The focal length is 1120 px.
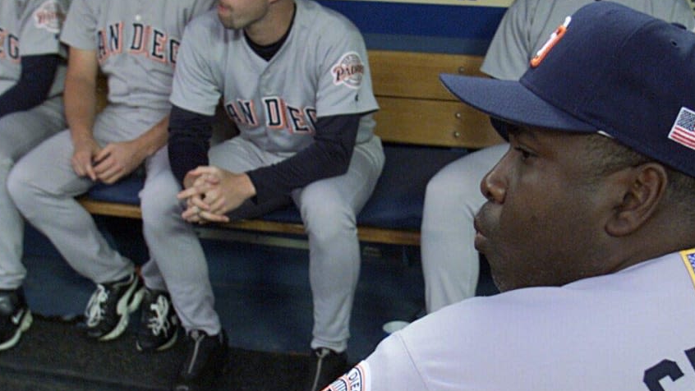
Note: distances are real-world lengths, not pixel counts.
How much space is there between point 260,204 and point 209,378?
0.48 metres

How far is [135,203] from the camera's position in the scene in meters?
3.24

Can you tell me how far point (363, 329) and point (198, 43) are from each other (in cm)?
97

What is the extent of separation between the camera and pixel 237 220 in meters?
3.02

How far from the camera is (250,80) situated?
311 centimetres

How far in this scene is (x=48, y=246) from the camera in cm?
404

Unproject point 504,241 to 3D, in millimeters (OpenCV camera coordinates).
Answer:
(154, 46, 1094)

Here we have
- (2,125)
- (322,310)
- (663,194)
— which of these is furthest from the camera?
(2,125)

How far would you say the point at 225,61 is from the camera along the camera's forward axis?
314 cm

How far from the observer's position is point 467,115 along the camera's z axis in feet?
11.0

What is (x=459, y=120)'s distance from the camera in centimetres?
338

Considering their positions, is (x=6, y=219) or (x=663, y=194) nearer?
(x=663, y=194)

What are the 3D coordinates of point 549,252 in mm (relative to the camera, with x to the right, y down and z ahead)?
(193, 55, 1066)

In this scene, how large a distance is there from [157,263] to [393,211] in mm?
672

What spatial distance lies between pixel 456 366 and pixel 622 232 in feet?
0.79

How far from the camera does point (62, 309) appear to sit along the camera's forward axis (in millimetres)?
3656

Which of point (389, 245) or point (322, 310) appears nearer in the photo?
point (322, 310)

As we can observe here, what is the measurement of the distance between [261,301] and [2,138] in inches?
36.4

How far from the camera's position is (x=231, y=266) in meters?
3.73

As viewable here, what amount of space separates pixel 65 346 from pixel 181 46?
36.6 inches

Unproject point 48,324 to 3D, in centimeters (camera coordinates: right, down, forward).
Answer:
(-90, 39, 346)

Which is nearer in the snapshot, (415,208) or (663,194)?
(663,194)

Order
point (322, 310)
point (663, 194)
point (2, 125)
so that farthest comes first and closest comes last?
point (2, 125), point (322, 310), point (663, 194)
